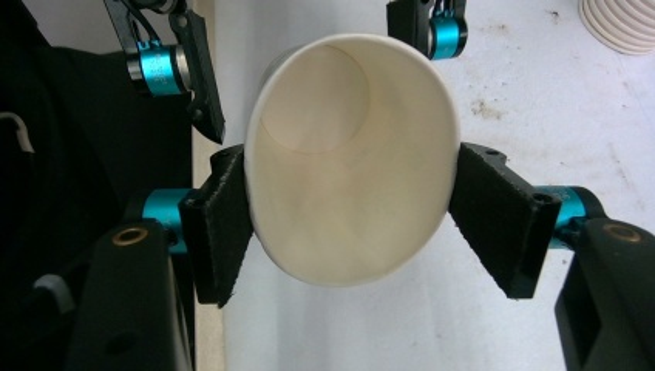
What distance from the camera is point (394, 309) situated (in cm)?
18.0

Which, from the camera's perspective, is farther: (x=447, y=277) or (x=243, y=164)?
(x=447, y=277)

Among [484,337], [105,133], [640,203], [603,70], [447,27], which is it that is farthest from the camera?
[105,133]

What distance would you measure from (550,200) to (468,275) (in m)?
0.135

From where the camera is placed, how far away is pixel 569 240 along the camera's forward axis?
0.071 metres

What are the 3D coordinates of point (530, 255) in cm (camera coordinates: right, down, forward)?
(4.4, 1.5, 7.3)

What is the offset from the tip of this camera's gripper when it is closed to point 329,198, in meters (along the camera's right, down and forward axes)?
(-0.008, -0.002, 0.009)

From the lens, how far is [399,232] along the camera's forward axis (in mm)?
106

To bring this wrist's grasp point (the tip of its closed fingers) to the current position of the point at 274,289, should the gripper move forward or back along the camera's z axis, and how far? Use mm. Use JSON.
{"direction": "forward", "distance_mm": 64}

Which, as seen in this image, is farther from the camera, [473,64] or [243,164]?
[473,64]

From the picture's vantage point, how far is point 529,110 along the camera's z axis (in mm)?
230

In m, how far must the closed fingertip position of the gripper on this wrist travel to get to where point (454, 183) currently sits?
0.033

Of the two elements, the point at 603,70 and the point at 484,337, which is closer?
the point at 484,337

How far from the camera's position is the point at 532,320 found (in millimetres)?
186

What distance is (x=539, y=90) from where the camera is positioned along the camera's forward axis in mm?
237

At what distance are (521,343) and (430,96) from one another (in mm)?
159

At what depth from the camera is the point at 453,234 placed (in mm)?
196

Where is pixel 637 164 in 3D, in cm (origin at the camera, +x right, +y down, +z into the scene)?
(21.0, -1.4, 22.6)

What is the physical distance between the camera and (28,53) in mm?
298

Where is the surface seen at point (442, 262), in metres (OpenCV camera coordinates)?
(0.066, 0.044, 0.191)

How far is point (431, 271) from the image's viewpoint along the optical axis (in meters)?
0.188

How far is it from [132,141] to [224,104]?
149 millimetres

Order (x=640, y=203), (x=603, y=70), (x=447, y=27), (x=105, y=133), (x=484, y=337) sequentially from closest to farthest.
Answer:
(x=447, y=27) → (x=484, y=337) → (x=640, y=203) → (x=603, y=70) → (x=105, y=133)

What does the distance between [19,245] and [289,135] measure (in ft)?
0.807

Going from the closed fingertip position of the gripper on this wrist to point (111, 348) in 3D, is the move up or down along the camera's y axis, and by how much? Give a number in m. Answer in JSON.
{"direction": "down", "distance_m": 0.016}

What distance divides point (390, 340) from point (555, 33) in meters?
0.257

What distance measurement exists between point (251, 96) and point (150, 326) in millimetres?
181
